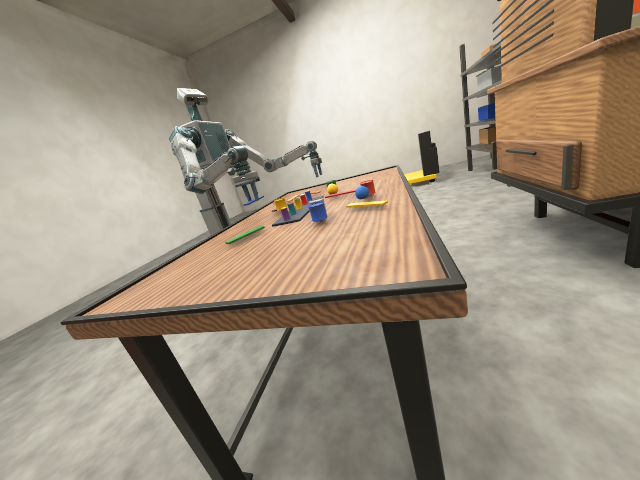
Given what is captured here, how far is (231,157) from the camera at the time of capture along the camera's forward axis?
42.04 inches

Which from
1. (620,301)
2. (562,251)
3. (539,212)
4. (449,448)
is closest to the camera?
(449,448)

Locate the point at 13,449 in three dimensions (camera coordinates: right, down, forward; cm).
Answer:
(-172.6, 118.0, 137.8)

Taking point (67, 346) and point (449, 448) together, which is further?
point (67, 346)

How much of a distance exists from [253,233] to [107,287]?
4457mm

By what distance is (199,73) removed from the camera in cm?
679.7

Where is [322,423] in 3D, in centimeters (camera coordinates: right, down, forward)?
(1.1, 79.3, 105.7)

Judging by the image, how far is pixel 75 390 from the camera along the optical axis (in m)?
1.723

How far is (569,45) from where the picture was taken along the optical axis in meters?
1.231

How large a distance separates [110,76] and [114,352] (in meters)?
5.534

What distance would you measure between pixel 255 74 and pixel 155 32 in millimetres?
2217

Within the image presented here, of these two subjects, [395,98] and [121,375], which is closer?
[121,375]

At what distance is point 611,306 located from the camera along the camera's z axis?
1.212 m

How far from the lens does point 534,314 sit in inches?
50.74

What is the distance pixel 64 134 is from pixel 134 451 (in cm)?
507.7

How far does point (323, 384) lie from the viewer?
4.053ft

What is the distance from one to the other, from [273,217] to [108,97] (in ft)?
19.118

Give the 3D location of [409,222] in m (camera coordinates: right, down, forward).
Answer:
(0.232, -0.045, 0.635)

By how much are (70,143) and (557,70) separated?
6.063m

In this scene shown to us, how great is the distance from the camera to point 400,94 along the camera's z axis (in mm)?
5906

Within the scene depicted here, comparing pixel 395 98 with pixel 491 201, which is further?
pixel 395 98

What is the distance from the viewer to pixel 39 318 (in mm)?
3363

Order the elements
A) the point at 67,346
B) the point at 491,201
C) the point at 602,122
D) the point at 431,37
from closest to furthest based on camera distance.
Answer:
the point at 602,122 < the point at 67,346 < the point at 491,201 < the point at 431,37
